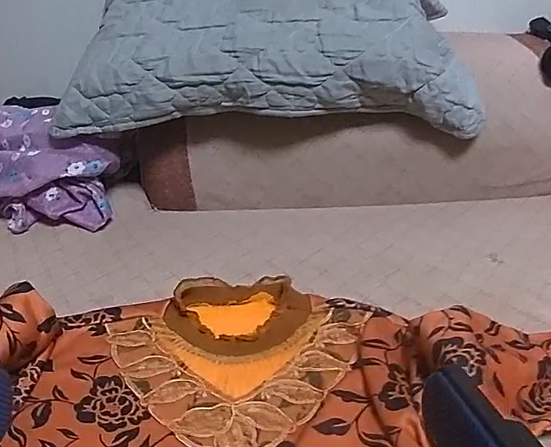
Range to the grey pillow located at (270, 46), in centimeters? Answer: roughly 65.8cm
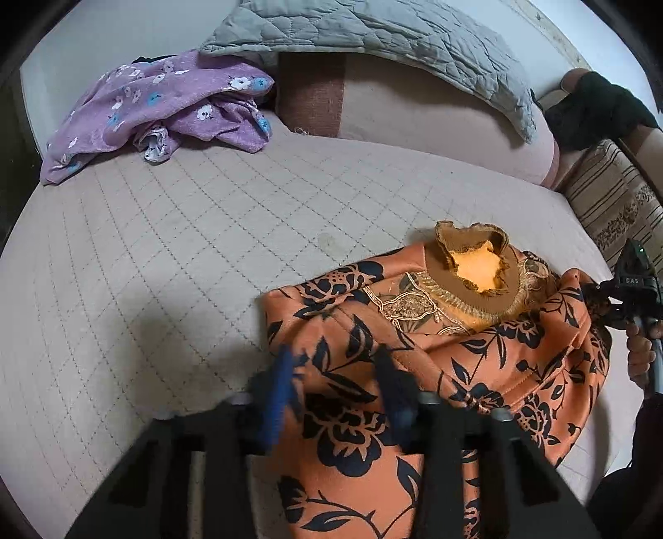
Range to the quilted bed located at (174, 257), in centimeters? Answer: roughly 19.2cm
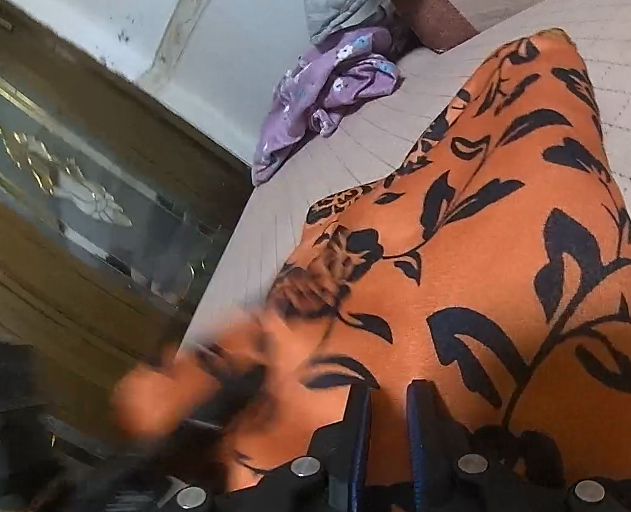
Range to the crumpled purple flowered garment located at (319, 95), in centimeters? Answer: roughly 56.6cm
